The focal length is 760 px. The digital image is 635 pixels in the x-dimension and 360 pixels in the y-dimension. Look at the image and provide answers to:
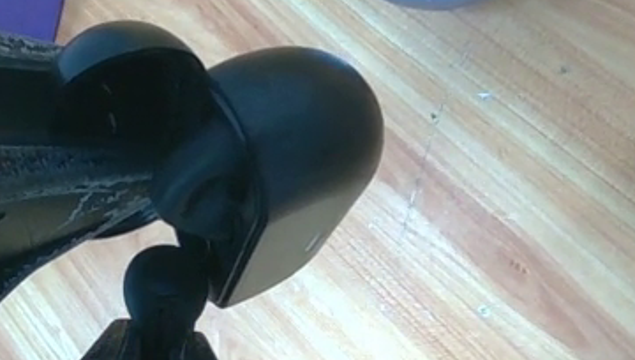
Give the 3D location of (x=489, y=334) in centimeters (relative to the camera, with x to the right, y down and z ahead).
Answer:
(4.5, 4.2, 21.1)

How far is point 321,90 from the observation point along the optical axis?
0.105 metres

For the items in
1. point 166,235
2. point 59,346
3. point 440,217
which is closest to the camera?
point 440,217

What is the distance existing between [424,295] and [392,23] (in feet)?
0.247

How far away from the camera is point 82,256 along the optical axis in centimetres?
31.4

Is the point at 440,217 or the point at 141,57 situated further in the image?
the point at 440,217

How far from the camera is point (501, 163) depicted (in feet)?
0.662

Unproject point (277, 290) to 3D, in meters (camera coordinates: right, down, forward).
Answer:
(-0.014, 0.037, 0.252)

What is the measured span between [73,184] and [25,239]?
1.6 cm

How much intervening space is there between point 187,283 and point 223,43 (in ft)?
0.441

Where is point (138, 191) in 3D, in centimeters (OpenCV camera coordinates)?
(-2.8, 0.2, 11.7)

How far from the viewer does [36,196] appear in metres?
0.100

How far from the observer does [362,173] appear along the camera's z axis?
110mm

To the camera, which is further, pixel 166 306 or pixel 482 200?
pixel 482 200

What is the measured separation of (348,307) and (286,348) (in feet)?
0.101

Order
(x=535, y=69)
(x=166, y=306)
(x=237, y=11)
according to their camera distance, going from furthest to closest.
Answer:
(x=237, y=11) > (x=535, y=69) > (x=166, y=306)

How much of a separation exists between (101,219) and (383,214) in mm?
116

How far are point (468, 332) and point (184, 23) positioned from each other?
0.135m

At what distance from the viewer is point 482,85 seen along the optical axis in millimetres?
202

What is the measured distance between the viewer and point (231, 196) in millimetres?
106

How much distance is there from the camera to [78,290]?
32.0 cm

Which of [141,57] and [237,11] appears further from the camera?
[237,11]

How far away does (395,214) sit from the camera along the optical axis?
222mm
